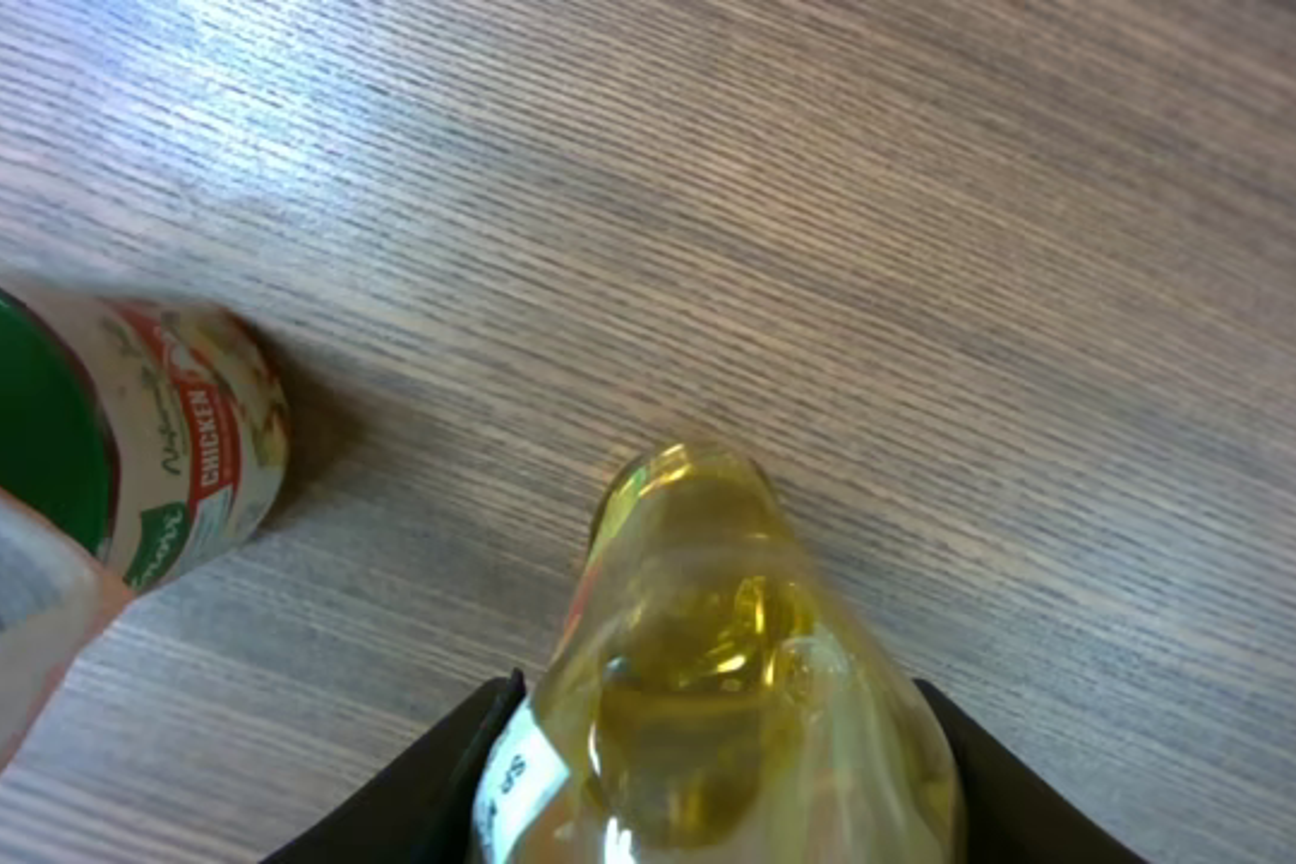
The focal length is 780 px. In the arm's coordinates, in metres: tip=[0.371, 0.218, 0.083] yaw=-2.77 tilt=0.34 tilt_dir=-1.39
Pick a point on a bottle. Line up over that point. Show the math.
Bottle: pixel (726, 735)
Going straight down, the gripper lands at: (684, 538)
Gap right in the picture ~ -0.001 m
Gap up in the picture ~ 0.012 m (as if seen from straight overhead; perspective puts the point's pixel below the landing spot)
Picture right, in the arm's axes = (cos(yaw), sin(yaw)) = (cos(-2.77), sin(-2.77)) = (-0.932, -0.363)
Picture up, in the arm's axes = (-sin(yaw), cos(yaw)) = (0.363, -0.932)
Move = gap right * picture right + gap up * picture up = -0.001 * (-0.932, -0.363) + 0.012 * (0.363, -0.932) = (0.005, -0.011) m
Goal = tip + move = (0.371, 0.218) + (0.005, -0.011) = (0.376, 0.207) m
Length of the move = sqrt(0.005**2 + (-0.011)**2) = 0.012 m
Already lined up (within 0.02 m)? 0.012 < 0.02, so yes
